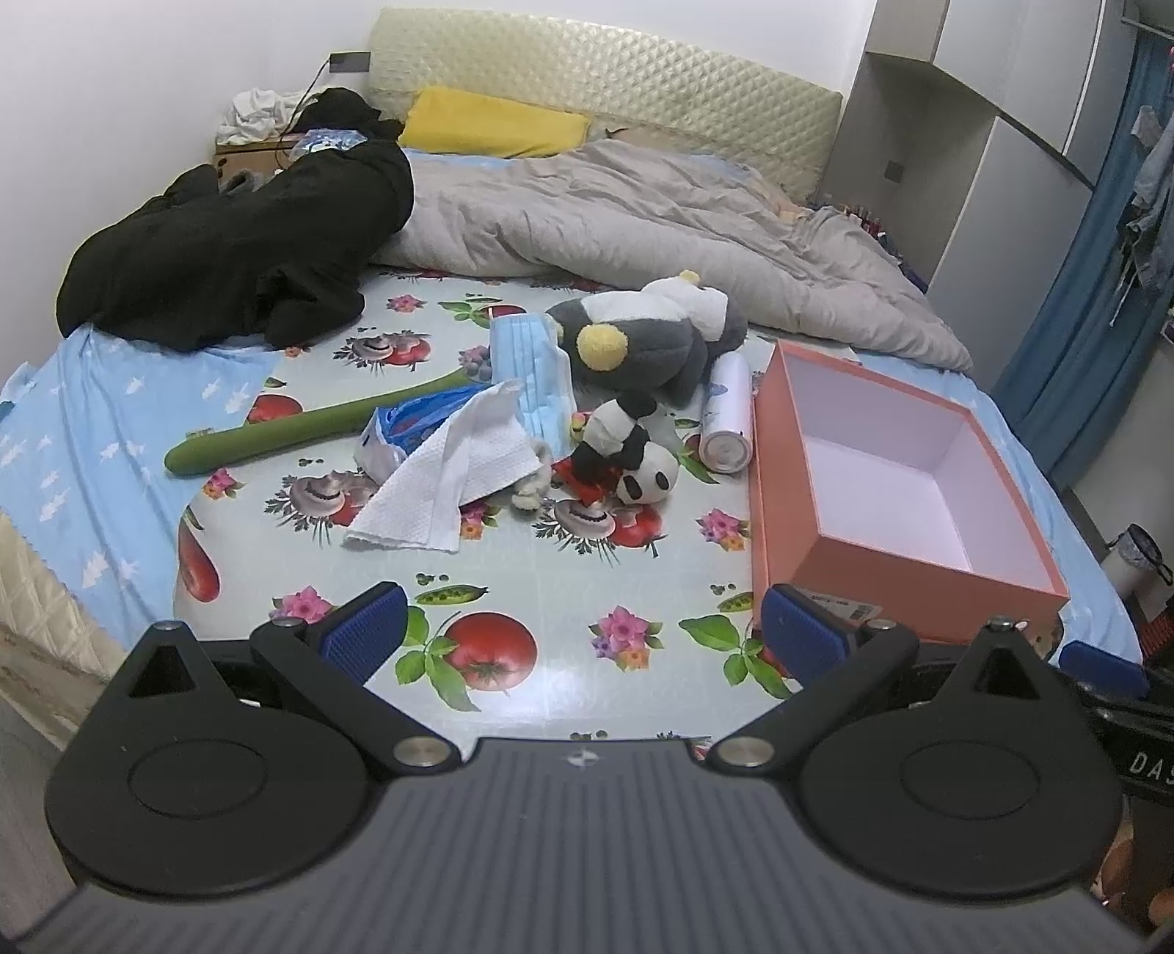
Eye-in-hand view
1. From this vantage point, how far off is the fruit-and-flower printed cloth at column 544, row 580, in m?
0.463 m
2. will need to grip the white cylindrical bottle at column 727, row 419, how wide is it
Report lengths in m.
0.059 m
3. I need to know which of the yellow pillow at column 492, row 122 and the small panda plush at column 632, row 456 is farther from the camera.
The yellow pillow
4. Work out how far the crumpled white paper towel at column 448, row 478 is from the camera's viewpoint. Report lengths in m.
0.489 m
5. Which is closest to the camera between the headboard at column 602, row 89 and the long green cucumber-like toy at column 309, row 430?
The long green cucumber-like toy
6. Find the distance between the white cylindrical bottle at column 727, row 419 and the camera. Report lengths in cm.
61.1 cm
